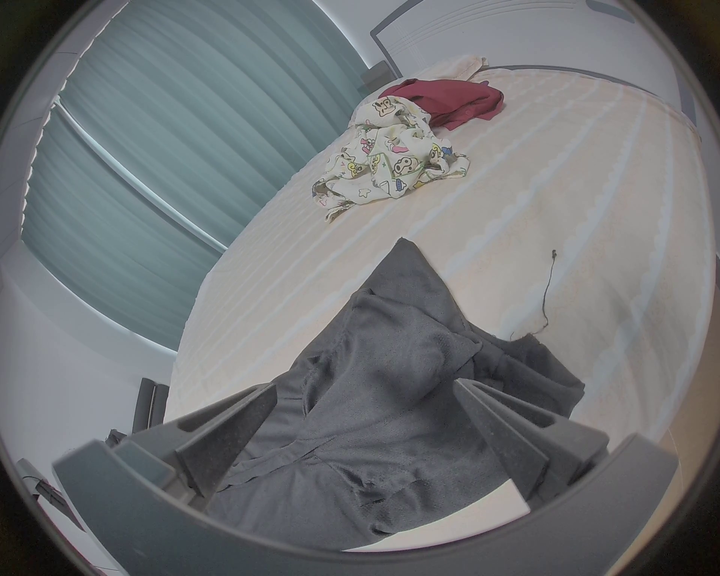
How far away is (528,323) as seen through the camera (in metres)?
0.119

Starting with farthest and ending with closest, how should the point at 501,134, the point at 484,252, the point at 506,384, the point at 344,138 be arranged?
1. the point at 344,138
2. the point at 501,134
3. the point at 484,252
4. the point at 506,384

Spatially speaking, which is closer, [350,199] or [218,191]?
[350,199]

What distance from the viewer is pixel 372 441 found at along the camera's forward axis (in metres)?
0.126

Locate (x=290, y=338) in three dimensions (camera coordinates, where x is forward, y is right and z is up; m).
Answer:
(0.268, -0.100, -0.073)

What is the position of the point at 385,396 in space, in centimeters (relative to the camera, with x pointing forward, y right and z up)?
(13.9, 2.0, -8.5)

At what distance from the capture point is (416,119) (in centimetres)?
28.9

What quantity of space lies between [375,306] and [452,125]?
0.448 m

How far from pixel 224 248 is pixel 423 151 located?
1684mm

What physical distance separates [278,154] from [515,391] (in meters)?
1.632

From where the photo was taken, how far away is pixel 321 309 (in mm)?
261

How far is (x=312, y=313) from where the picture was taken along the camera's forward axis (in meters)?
0.267

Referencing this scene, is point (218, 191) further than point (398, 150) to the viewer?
Yes

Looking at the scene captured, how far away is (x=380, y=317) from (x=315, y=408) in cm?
10.7

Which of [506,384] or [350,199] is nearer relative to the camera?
[506,384]

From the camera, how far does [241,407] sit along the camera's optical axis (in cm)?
5.9

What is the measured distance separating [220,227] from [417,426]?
5.706 feet

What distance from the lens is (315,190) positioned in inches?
14.51

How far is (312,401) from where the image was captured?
6.97 inches

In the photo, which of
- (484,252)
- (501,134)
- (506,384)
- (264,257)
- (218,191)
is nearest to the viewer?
(506,384)

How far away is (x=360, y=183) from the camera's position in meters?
0.334

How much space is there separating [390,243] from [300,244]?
0.759 ft

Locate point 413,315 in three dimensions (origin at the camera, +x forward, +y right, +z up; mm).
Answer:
(161, 46, -23)
